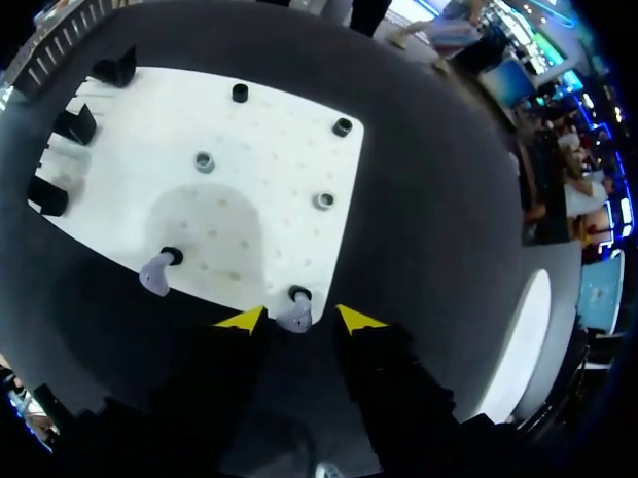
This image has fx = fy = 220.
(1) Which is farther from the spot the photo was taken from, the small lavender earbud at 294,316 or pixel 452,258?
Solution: pixel 452,258
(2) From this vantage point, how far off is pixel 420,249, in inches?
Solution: 6.8 inches
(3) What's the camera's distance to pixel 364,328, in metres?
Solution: 0.090 metres
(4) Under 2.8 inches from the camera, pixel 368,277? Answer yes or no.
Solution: no
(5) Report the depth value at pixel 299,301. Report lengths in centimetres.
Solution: 10.9 centimetres
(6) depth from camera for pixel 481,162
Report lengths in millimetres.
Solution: 217 millimetres
